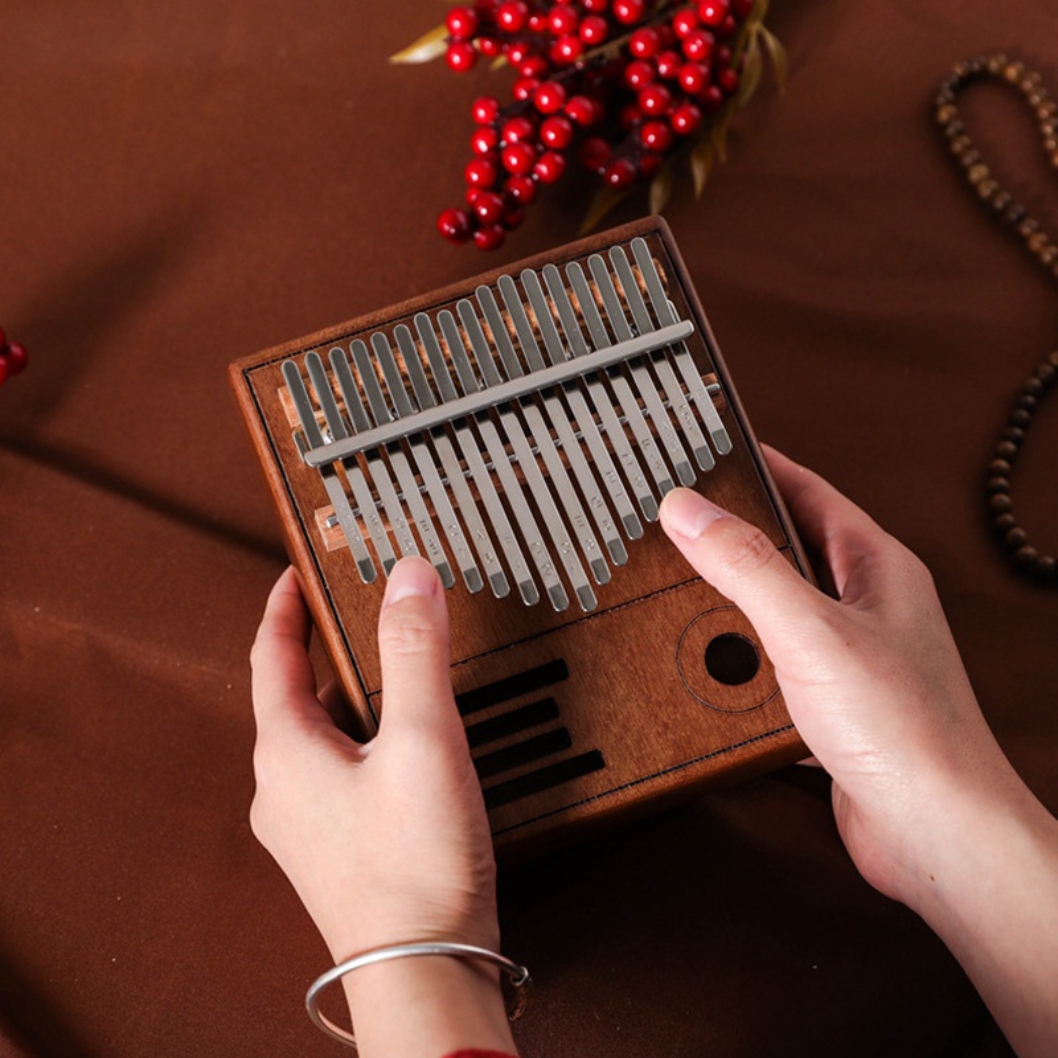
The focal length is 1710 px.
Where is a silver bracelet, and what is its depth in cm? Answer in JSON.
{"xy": [406, 951], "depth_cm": 46.3}
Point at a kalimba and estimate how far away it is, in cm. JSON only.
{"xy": [538, 520], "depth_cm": 52.5}
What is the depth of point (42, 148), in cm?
62.8
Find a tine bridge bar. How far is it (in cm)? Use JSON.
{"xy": [497, 394], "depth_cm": 50.8}
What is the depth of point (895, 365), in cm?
61.3
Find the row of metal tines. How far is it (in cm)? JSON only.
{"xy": [513, 426], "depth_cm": 51.0}
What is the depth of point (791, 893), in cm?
55.0
